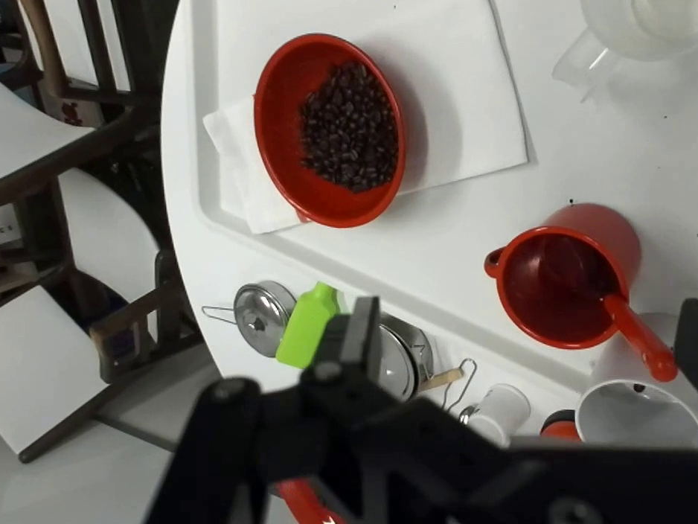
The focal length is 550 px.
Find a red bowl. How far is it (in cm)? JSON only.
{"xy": [305, 59], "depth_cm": 46.8}
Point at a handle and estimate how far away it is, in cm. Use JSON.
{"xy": [586, 65], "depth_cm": 38.6}
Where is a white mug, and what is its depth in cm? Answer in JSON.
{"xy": [503, 409], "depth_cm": 49.4}
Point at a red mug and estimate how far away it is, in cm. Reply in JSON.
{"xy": [562, 269], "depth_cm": 43.5}
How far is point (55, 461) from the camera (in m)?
1.37
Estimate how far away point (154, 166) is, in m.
1.78
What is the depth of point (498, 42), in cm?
41.0
